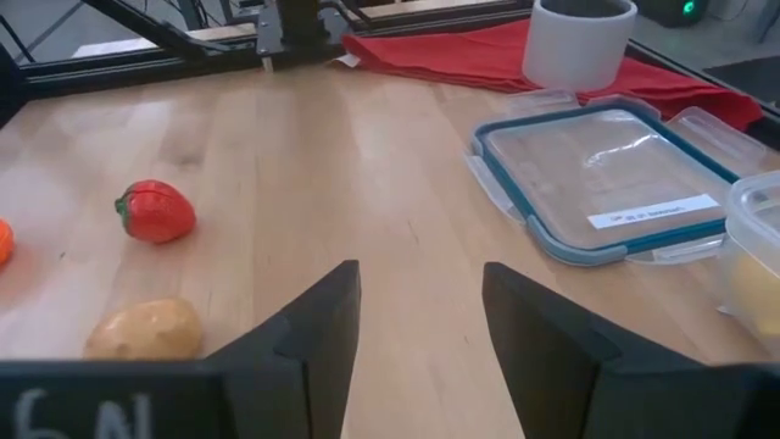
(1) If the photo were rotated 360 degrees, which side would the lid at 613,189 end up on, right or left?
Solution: right
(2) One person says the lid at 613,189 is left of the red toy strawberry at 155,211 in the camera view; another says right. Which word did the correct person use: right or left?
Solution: right
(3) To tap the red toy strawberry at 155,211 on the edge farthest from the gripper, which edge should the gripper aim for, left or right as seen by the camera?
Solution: left
